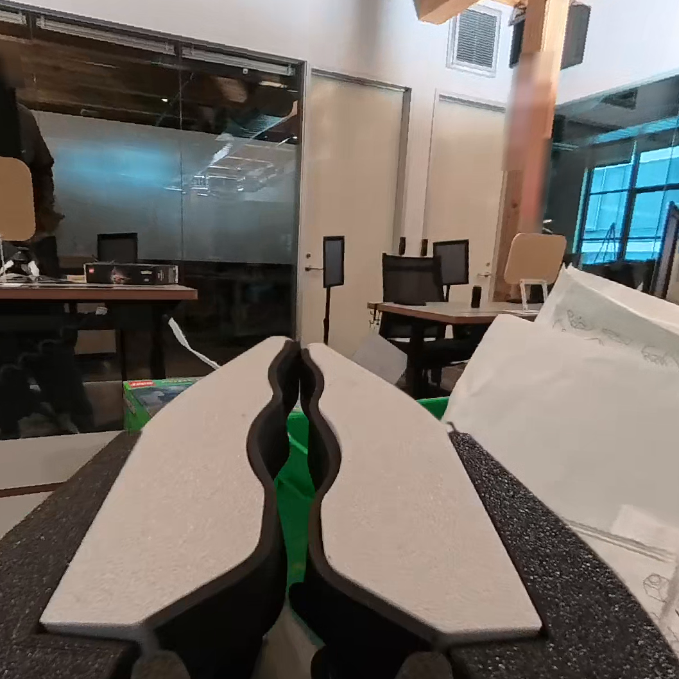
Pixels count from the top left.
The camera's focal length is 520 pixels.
Input: From pixel [371, 570], how far is pixel [266, 131]? [inches] Reply in plain English.
Output: The estimated distance from pixel [266, 131] to pixel [371, 570] is 173.7 inches.
Input: In this photo, does pixel [374, 411] lie less than 3 inches from the point the shot was taken from? (yes/no)
Output: No
Input: What's the z-distance of pixel [556, 391] from the camera? [inches] Reply in plain English.
Output: The depth at pixel [556, 391] is 12.2 inches.
Input: Please tell me the depth of pixel [101, 255] as seen from the camera. [inches] Reply in plain English.
Output: Pixel [101, 255] lies at roughly 104.7 inches from the camera.
Input: For this image, determine the depth of pixel [371, 570]. [inches] Reply in plain English.
Output: The camera is separated from pixel [371, 570] by 2.7 inches.
Input: In this picture, how far from the camera is pixel [266, 131]? [inches] Reply in plain English.
Output: Pixel [266, 131] appears at a camera distance of 162.8 inches.
Input: need distance pixel [133, 482] to pixel [374, 411]
[inches] Reply in plain English.
Output: A straight line from pixel [133, 482] to pixel [374, 411] would be 1.8 inches long.
Input: Report the depth value at pixel [627, 651]. [inches] Reply in plain English.
Output: From where the picture was taken, pixel [627, 651] is about 2.4 inches away.
